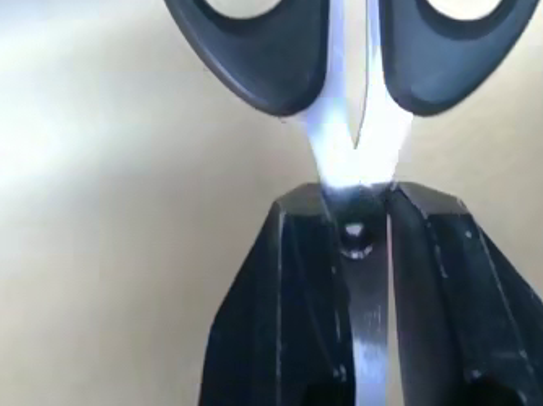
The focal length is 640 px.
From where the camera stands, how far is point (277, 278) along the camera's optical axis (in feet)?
0.24

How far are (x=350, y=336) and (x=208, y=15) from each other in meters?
0.05

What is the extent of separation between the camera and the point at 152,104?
235 mm

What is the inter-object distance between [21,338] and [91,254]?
0.03 metres

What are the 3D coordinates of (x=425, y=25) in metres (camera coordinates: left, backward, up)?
(-0.021, -0.086, 0.025)

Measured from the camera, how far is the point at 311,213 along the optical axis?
85 mm

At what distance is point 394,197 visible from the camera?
3.65 inches

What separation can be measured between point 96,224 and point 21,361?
47 millimetres

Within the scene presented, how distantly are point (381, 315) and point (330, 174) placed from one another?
0.91 inches

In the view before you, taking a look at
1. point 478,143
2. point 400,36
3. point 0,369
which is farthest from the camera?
point 478,143

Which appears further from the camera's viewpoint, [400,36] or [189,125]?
[189,125]

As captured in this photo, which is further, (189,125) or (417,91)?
(189,125)

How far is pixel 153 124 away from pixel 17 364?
0.09 m

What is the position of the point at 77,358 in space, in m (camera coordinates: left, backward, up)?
(0.058, -0.200, -0.046)

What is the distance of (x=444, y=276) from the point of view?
0.240 ft

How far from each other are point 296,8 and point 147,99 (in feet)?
0.52

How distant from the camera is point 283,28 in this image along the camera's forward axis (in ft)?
0.28

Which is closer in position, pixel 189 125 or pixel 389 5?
pixel 389 5

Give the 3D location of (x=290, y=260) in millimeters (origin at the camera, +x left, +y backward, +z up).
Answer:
(-2, -76, -7)

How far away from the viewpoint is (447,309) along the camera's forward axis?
2.77 inches

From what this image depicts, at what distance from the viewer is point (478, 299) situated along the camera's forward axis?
0.07 metres

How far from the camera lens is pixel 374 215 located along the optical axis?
0.10m

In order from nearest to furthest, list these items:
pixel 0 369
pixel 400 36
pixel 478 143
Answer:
1. pixel 400 36
2. pixel 0 369
3. pixel 478 143
